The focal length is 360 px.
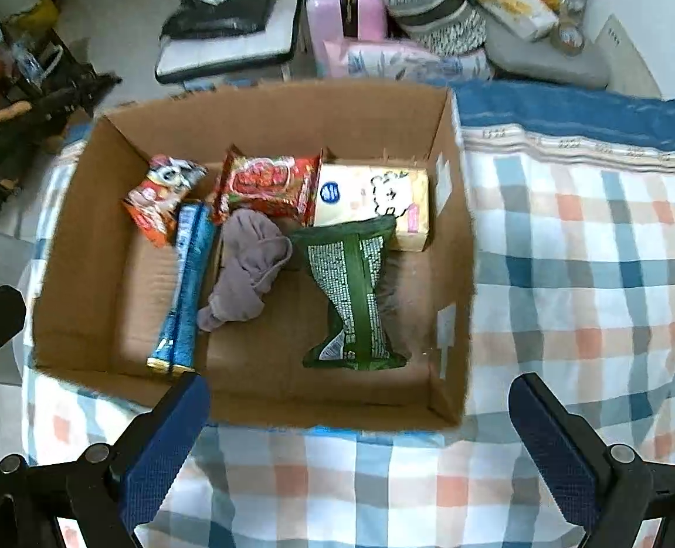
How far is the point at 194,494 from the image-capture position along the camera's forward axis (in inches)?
10.81

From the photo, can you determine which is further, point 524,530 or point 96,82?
point 96,82

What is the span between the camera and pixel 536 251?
31.4 cm

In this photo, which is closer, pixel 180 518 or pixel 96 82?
pixel 180 518

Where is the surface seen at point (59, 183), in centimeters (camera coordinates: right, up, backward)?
(-39.8, 12.6, -39.2)

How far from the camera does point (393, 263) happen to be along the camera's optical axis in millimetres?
322

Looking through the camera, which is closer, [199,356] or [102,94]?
[199,356]

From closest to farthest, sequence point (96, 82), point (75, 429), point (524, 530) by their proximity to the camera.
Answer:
point (524, 530) → point (75, 429) → point (96, 82)

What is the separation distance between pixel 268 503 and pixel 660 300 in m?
0.45

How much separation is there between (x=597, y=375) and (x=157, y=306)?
0.44m

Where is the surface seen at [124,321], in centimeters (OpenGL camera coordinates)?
(-22.1, -4.9, -32.8)

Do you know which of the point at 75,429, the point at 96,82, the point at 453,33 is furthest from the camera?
the point at 96,82

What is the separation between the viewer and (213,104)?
0.28m

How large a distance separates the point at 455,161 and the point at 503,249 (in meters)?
0.12

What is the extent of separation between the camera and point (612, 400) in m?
0.27

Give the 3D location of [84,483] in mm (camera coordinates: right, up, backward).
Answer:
(-57, -46, -55)

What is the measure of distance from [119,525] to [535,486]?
341mm

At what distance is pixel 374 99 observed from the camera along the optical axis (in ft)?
0.91

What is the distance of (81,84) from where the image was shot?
120.8 cm

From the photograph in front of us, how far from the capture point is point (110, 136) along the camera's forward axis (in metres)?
0.30

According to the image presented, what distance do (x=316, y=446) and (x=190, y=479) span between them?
0.419ft

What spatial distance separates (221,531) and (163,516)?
0.06 metres

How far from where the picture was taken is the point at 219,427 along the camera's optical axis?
0.917 feet
